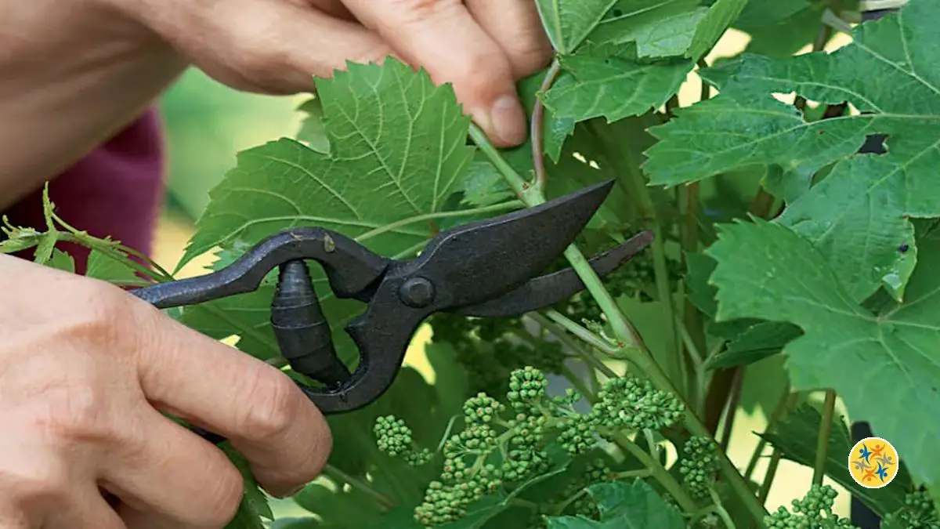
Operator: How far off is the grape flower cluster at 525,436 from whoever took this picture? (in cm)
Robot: roughly 47.5 cm
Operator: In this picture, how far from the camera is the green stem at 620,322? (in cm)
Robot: roughly 48.0 cm
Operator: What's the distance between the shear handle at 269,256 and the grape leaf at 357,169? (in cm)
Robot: roughly 4.2 cm
